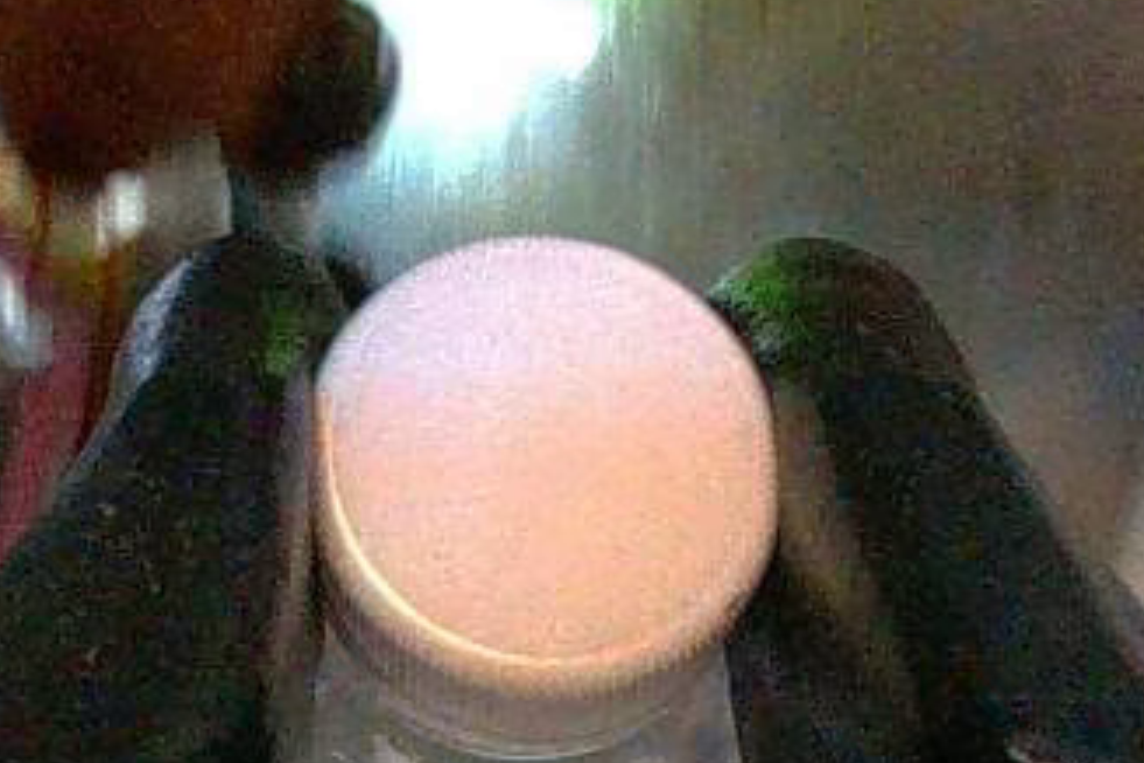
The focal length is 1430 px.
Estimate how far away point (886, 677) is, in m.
0.065
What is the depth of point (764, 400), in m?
0.083
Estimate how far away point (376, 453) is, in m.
0.081
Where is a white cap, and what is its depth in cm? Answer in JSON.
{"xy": [544, 425], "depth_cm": 8.2}
